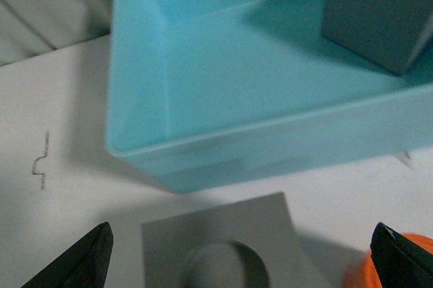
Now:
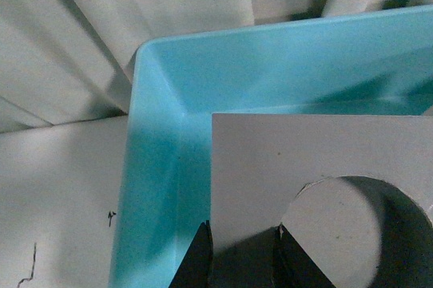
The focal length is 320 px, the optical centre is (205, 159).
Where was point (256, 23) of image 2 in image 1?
out of view
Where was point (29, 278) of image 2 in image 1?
[43, 156]
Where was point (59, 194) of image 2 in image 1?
[66, 95]
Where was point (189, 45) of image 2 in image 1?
out of view
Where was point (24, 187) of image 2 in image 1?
[36, 96]
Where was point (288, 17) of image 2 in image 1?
out of view
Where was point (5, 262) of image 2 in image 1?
[23, 149]
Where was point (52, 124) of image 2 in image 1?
[55, 48]
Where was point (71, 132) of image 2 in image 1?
[74, 51]
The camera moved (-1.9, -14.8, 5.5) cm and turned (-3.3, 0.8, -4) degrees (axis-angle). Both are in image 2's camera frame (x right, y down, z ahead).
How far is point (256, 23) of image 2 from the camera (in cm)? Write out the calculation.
Same point in image 1: out of view, so can't triangulate
Estimated depth ≈ 24.2 cm
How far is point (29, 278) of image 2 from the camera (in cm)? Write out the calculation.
Same point in image 1: (43, 156)
Lens distortion: small
With the camera's turn undone = (43, 156) rotated by (3.3, -0.8, 4) degrees = (38, 126)
Disparity in y = 126 − 278 = -152 px
Pixels from centre = 126 − 159 = -33 px
Depth = (focal length × move down − pixels from centre × move ahead) ÷ disparity = (320 × (-14.8) − (-33) × 5.5) ÷ (-152) = (-4736 − (-181.5)) ÷ (-152) = -4554.5 ÷ (-152) = 30.0 cm
